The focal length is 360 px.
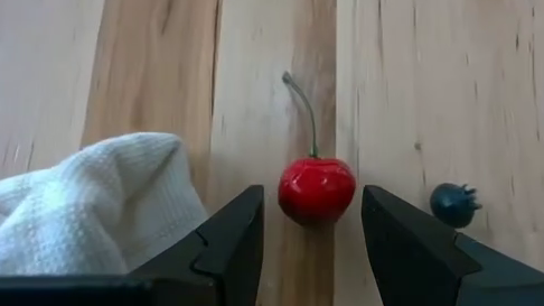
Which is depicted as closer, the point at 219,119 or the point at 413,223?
the point at 413,223

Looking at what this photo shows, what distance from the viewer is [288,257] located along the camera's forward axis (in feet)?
0.393

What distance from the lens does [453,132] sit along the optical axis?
0.129 meters

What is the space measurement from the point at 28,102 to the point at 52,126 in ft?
0.039

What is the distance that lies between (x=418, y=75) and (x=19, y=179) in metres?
0.133

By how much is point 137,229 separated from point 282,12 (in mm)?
91

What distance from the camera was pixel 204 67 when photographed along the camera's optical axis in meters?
0.130

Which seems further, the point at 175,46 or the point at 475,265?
the point at 175,46

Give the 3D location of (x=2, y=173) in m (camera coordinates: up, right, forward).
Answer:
(-0.006, -0.088, 0.121)

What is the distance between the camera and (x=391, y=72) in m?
0.133

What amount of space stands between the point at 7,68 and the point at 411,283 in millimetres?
143

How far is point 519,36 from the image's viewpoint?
0.137 m

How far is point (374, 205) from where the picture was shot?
94 millimetres

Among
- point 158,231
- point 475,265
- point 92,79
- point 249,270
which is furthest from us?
point 92,79

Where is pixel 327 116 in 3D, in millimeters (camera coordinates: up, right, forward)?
(13, 20, 129)

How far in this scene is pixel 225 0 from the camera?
0.135 m

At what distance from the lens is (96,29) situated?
0.131 metres

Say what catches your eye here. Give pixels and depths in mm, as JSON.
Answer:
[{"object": "small blue berry", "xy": [453, 204], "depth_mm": 115}, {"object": "red cherry", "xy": [316, 188], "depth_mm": 110}]
